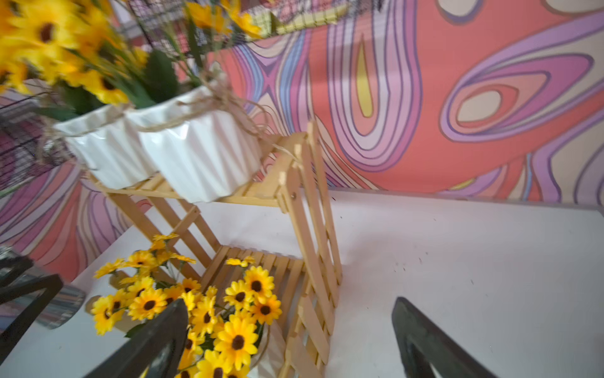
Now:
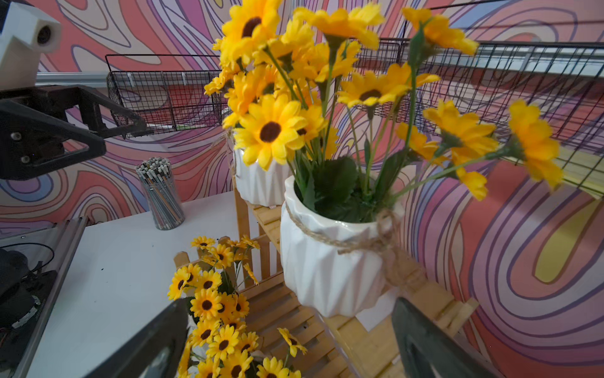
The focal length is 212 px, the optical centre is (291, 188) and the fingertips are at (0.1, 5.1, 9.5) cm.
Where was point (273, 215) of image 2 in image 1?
[157, 179]
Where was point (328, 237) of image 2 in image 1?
[177, 116]
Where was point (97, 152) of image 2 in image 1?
out of view
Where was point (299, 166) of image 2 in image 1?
[121, 83]
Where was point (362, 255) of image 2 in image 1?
[212, 116]
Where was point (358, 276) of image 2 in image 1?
[222, 134]
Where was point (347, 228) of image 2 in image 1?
[183, 97]
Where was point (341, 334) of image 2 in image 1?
[247, 196]
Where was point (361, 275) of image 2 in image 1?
[224, 132]
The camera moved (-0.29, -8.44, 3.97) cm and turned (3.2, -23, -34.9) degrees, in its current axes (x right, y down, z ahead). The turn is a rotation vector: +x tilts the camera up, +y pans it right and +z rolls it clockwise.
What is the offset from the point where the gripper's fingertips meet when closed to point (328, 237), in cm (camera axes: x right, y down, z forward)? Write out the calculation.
In image 1: (177, 116)
Lens distortion: small
Corrected for the turn = (177, 116) rotated by (-3.2, 23, 34.9) degrees = (318, 110)
Shift in y = 110 - 237 = -127 px
Pixels from centre = 110 - 188 = -78 px
Depth = (focal length * move down - pixels from centre * move ahead) / shift = (212 * (-8.44) - (-78) * 3.97) / (-127) = (-1789.28 - (-309.66)) / (-127) = -1479.62 / (-127) = 11.7 cm
Right of the camera = (x - centre x) * depth / focal length = (328 - 291) * 11.7 / 212 = 2.0 cm
Down from the camera = (y - centre y) * depth / focal length = (237 - 188) * 11.7 / 212 = 2.7 cm
From the fingertips = (right, down, depth) - fingertips = (2.0, 2.7, 11.7) - (0.1, 5.1, 9.5) = (1.9, -2.4, 2.2) cm
Would the fingertips close on that exact spot? no
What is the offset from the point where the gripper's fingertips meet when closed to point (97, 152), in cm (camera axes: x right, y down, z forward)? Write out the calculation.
In image 1: out of view, so can't triangulate
Estimated depth ~ 22.8 cm
Right of the camera ~ -21.0 cm
Down from the camera ~ -3.6 cm
From the fingertips = (right, down, depth) - fingertips = (-21.0, -3.6, 22.8) - (0.1, 5.1, 9.5) = (-21.1, -8.7, 13.3) cm
Would the fingertips close on that exact spot? no
